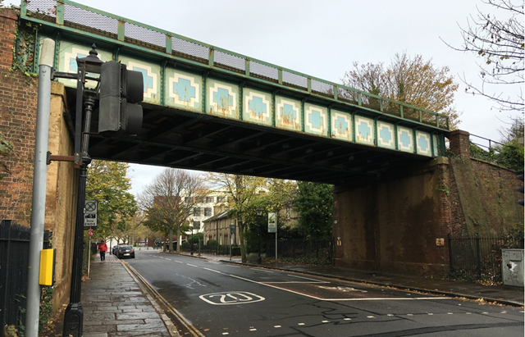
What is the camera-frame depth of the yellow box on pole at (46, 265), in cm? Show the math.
Opposite edges: (47, 248), (46, 285)
Real span across the line of sight ≈ 35.9 cm
Span in the image = √((47 - 46)² + (285 - 248)²) = 37 px
Focal length ≈ 400 px
Distance = focal length · real span / span in the image = 400 · 35.9 / 37 = 388.1 cm
